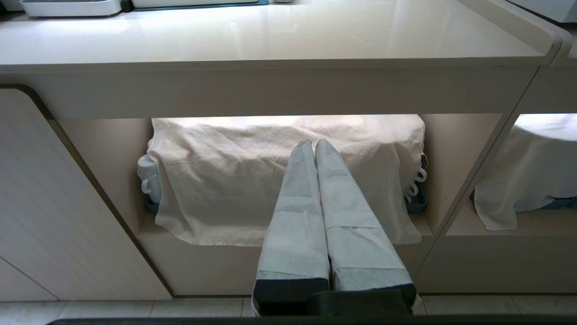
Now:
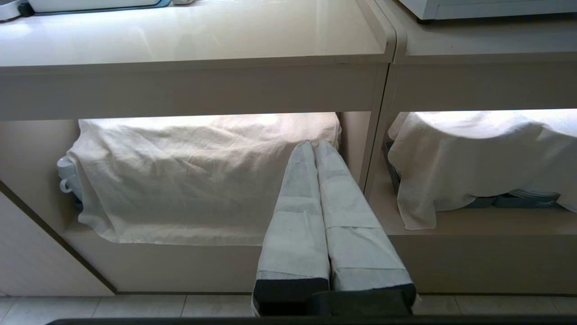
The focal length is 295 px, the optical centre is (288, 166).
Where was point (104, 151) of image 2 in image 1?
[185, 151]
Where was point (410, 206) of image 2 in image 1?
[490, 206]
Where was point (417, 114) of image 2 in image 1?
hidden
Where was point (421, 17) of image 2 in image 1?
[561, 20]
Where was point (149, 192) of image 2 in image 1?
[231, 192]
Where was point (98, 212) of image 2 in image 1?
[174, 214]
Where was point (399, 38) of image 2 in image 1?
[564, 40]
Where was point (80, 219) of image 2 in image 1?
[157, 221]
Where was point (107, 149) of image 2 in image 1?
[187, 148]
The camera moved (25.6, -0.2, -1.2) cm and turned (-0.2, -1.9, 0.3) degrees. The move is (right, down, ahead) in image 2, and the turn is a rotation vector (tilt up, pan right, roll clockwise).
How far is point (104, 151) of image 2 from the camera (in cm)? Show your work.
Match in image 1: (185, 151)
Lens distortion: small
Without the rotation = (185, 151) rotated by (0.2, 1.9, -0.3) degrees = (196, 151)
Parallax in x = 196 − 104 = 92 px
Pixels from centre = 196 − 288 = -92 px
Depth = (focal length × move right − pixels from centre × move ahead) / parallax = (295 × 25.6 − (-92) × (-1.2)) / 92 = (7552 − 110.4) / 92 = 7441.6 / 92 = 80.9 cm
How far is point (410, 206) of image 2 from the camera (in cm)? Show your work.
Match in image 1: (490, 206)
Lens distortion: small
Without the rotation = (490, 206) rotated by (0.2, 1.9, -0.3) degrees = (505, 205)
Parallax in x = 505 − 410 = 95 px
Pixels from centre = 505 − 288 = 217 px
Depth = (focal length × move right − pixels from centre × move ahead) / parallax = (295 × 25.6 − 217 × (-1.2)) / 95 = (7552 − (-260.4)) / 95 = 7812.4 / 95 = 82.2 cm
